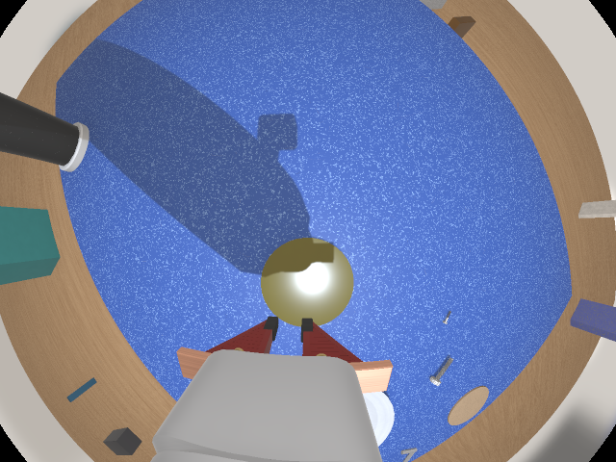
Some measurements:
Q1. What's the distance between the gripper's fingertips and the coaster at (307, 281)?
A1. 10.5 cm

Q2. My fingers vs the hex key at (410, 453): how far apart, left to right?
A2. Right 21.2 cm

Q3. Does aligning the hand with pixel (440, 179) involve moving right?
A3. Yes

